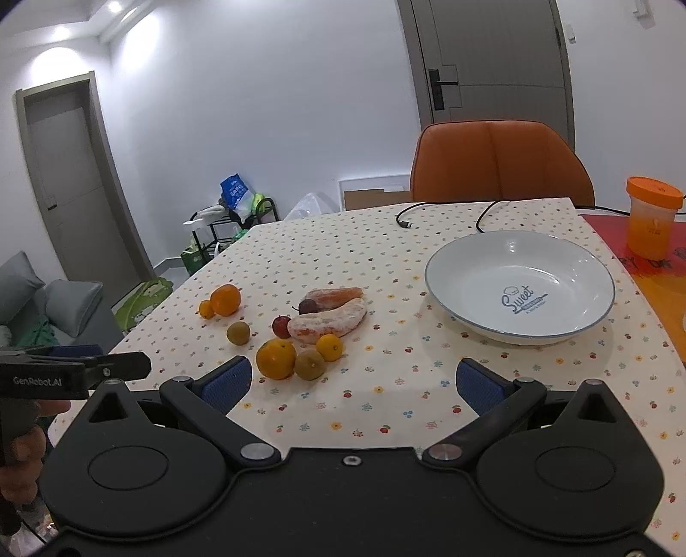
If I want a cropped picture showing the small orange located at column 225, row 298 without the small fruit located at column 329, row 345, should I cut from the left or right side? Right.
Listing them left to right as the camera sees them, which should I name first, the small fruit located at column 329, row 345 or the small orange located at column 225, row 298? The small orange.
